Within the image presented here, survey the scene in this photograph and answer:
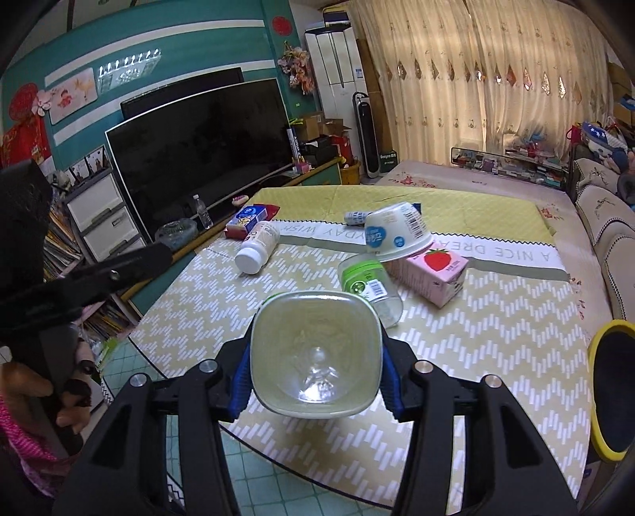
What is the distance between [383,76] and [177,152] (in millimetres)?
2309

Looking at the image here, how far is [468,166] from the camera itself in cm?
192.6

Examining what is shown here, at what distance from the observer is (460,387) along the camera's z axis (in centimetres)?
6.5

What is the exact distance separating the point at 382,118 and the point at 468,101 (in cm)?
103.7

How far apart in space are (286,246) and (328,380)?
318mm

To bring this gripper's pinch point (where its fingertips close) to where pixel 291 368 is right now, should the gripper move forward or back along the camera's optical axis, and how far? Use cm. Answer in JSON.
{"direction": "back", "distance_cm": 4.1}

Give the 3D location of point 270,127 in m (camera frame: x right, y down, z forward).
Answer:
(-0.381, -1.140, 1.851)

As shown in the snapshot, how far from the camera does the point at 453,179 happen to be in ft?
5.78

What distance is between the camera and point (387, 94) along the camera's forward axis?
2237 mm

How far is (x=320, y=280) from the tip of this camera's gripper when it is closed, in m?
0.18

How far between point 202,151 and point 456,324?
5.850 ft

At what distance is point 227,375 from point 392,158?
9.448ft

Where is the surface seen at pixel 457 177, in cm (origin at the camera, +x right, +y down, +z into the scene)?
(124.0, -72.5, 178.5)

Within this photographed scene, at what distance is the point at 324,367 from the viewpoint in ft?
0.29

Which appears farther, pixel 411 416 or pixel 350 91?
pixel 350 91

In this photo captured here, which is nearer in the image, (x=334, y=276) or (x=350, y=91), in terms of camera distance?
(x=334, y=276)

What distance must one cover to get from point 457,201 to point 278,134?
194.0 centimetres

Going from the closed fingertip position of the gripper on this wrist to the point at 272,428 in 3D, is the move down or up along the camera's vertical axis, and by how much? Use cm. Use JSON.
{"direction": "down", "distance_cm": 10.9}

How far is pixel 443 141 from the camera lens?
7.301 feet

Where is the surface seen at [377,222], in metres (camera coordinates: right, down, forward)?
(0.071, -0.044, 0.271)

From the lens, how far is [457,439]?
0.413 feet

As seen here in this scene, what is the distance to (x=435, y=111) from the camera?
206.6 centimetres

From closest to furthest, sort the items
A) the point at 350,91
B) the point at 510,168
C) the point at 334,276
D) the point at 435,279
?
the point at 435,279 → the point at 334,276 → the point at 510,168 → the point at 350,91

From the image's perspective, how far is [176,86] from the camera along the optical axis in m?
1.22

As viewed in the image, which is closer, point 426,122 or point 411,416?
point 411,416

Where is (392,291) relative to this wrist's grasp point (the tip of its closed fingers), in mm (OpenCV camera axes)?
(71, -8, 88)

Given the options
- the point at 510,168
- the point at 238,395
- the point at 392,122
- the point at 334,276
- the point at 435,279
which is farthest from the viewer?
the point at 392,122
